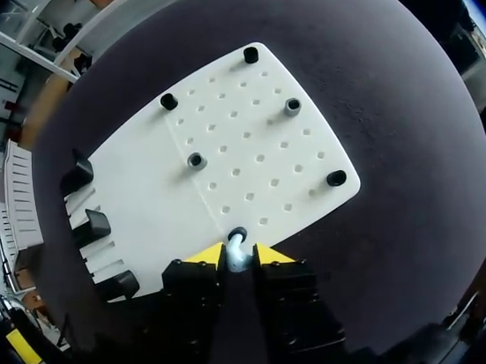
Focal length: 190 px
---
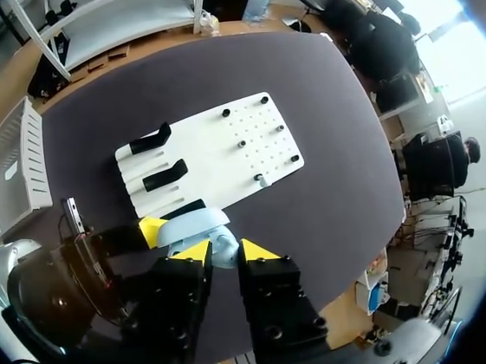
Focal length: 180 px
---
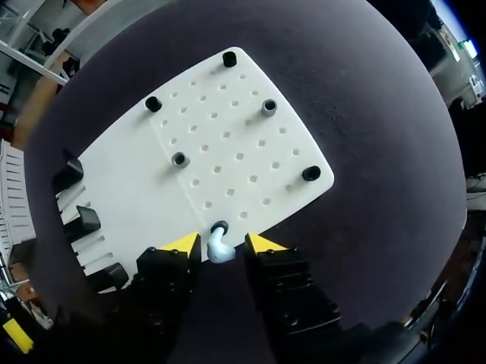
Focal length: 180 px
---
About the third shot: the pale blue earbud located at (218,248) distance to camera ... 10 centimetres
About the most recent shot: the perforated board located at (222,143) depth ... 14 centimetres
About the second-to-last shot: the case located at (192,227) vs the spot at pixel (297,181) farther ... The spot at pixel (297,181)
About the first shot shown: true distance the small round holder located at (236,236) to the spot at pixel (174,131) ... 10 centimetres
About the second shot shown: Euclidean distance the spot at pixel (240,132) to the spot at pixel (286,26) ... 192 centimetres
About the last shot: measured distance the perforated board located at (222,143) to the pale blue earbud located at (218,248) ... 8 centimetres
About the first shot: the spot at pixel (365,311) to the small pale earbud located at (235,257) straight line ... 15 centimetres
